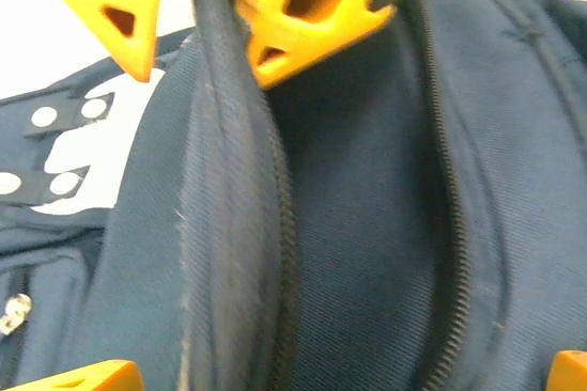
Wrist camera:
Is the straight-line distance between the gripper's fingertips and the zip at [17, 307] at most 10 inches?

Yes.

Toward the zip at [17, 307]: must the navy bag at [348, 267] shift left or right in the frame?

left

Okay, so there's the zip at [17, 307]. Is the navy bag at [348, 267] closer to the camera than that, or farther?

closer

